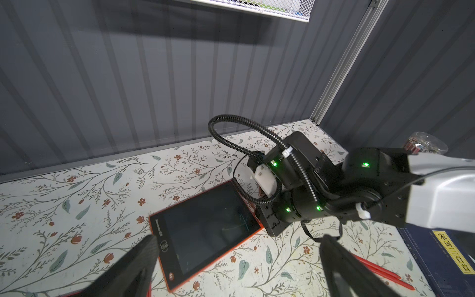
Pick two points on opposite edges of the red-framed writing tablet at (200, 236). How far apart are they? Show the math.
True size ≈ 14.3 cm
Edge pixels: (179, 202), (216, 260)
Size in pixels = sqrt((216 - 179)^2 + (260 - 202)^2) = 69 px
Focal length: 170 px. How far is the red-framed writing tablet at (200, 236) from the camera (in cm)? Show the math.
Distance from the camera = focal length * true size / size in pixels = 170 * 14.3 / 69 = 35.2 cm
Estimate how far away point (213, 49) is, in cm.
41.9
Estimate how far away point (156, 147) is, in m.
0.501
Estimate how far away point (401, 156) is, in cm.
18.0
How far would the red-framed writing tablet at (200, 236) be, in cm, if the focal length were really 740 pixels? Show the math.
Distance from the camera = focal length * true size / size in pixels = 740 * 14.3 / 69 = 153.4 cm
